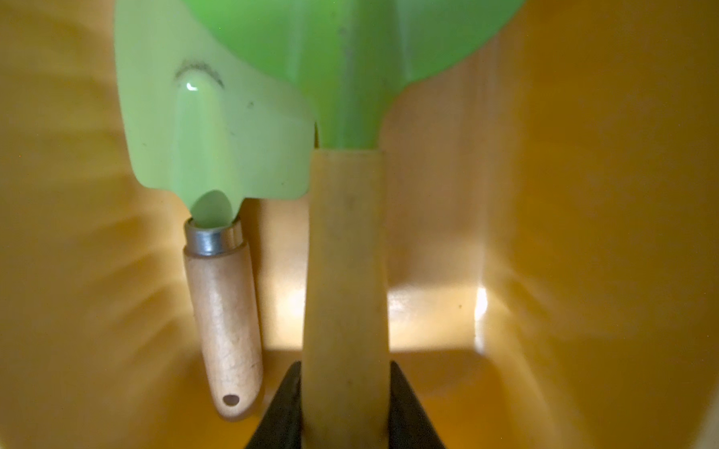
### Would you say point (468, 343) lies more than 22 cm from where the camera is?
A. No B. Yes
A

